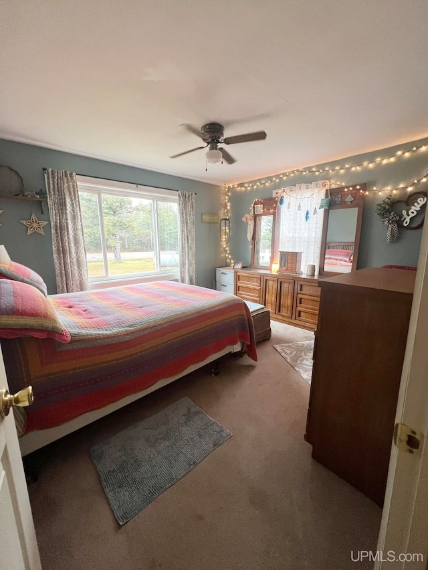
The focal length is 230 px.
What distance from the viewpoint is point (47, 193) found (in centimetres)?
298

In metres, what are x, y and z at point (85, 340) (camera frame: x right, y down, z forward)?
(-0.79, 0.34, 1.41)

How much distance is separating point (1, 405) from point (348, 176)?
4.16 meters

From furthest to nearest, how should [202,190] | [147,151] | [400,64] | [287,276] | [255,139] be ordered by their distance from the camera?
1. [202,190]
2. [287,276]
3. [147,151]
4. [255,139]
5. [400,64]

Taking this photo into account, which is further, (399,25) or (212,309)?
(212,309)

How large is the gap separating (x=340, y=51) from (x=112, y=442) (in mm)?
2938

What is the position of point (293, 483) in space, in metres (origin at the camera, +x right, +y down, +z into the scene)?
(0.45, 1.14, 1.31)

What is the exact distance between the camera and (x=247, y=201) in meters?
4.73

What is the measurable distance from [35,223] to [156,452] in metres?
3.05

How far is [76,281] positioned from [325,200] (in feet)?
12.7

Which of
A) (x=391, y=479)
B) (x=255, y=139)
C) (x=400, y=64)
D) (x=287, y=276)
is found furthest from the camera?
(x=287, y=276)

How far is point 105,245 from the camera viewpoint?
3654 millimetres

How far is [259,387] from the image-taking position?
2.15m

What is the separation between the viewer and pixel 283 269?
12.9ft

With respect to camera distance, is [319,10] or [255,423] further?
[255,423]

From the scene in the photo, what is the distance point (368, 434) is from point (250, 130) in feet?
9.16

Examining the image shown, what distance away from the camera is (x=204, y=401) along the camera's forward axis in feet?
6.42

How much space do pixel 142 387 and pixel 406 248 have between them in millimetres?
3414

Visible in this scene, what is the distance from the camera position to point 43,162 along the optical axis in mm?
2934

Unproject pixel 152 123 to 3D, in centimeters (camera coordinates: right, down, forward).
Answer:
(-63, -164, 232)

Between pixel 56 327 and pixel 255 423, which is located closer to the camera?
pixel 56 327

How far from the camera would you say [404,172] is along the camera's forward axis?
283 centimetres

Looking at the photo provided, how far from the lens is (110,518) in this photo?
3.73ft
